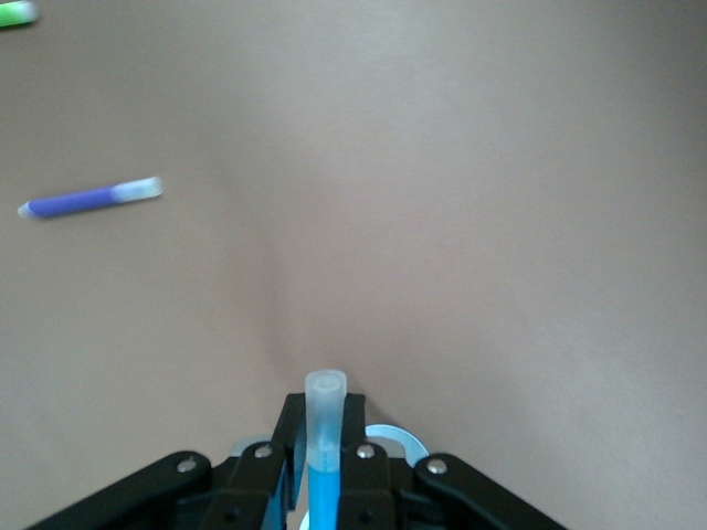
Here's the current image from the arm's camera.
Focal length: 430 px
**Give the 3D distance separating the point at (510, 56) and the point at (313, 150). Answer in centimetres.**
16.3 cm or so.

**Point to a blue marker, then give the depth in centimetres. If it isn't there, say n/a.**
(323, 486), 15.1 cm

